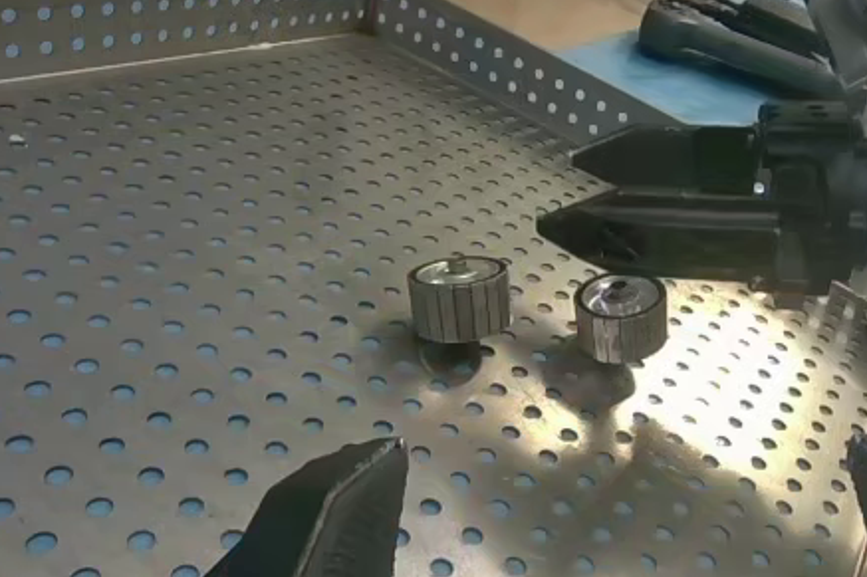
Q: Give me the width of the short ribbed silver-grey metal roller at pixel (459, 296), please.
[A] 0.014 meters
[B] 0.022 meters
[C] 0.009 meters
[D] 0.033 meters
A: [D] 0.033 meters
Q: In this picture, how far from the camera is the short ribbed silver-grey metal roller at pixel (459, 296)?
[A] 0.057 meters
[B] 0.262 meters
[C] 0.123 meters
[D] 0.559 meters
A: [B] 0.262 meters
